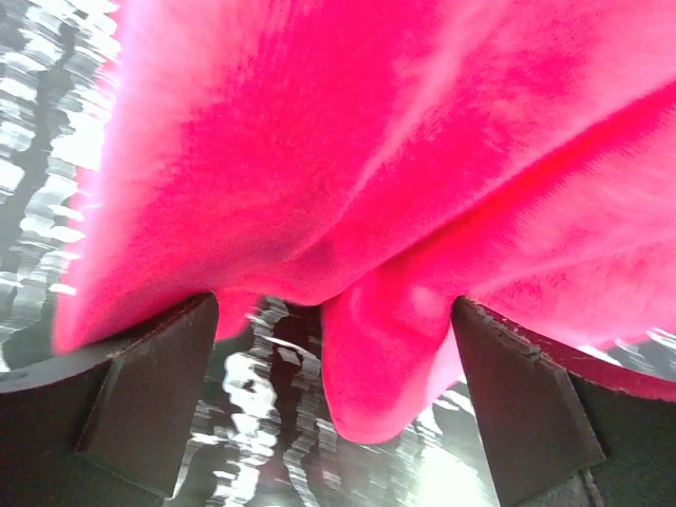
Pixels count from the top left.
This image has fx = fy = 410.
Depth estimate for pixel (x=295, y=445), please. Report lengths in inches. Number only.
11
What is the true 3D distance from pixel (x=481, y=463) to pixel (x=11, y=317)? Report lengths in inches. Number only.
14
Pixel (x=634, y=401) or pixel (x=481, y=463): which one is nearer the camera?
pixel (x=634, y=401)
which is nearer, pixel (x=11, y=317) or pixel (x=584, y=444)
pixel (x=584, y=444)
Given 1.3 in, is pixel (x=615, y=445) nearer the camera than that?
no
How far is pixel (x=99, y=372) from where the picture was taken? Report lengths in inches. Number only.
3
